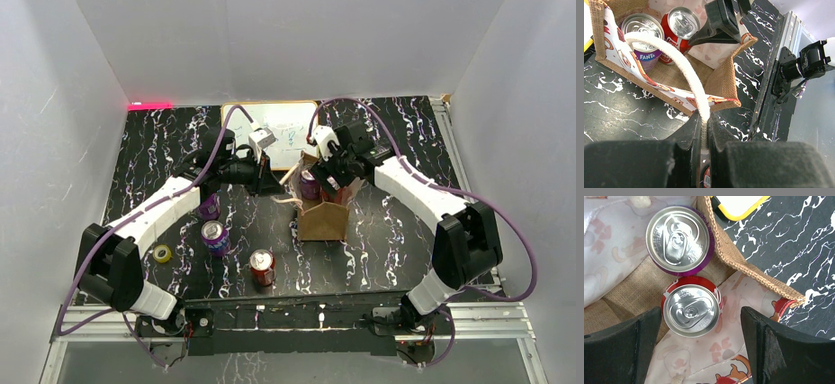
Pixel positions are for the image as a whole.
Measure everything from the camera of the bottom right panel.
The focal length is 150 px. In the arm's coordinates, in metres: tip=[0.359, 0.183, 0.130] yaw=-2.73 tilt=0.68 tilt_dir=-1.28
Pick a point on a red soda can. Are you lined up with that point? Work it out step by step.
Red soda can: at (692, 310)
Spot straight below the gripper: (701, 308)
Error right in the image: about -0.008 m
Error up in the image: about -0.002 m
Image right, in the arm's axes = (cos(yaw), sin(yaw)) = (cos(-2.73), sin(-2.73)) = (-0.916, -0.400)
Image up, in the arm's axes = (-sin(yaw), cos(yaw)) = (0.400, -0.916)
Move = error right * image right + error up * image up = -0.008 * (-0.916, -0.400) + (-0.002) * (0.400, -0.916) = (0.007, 0.005) m
Goal = tip + move = (0.359, 0.183) + (0.007, 0.005) = (0.366, 0.188) m
Length of the move = sqrt(0.007^2 + 0.005^2) = 0.009 m
Lined up (within 0.02 m)? 0.009 < 0.02, so yes
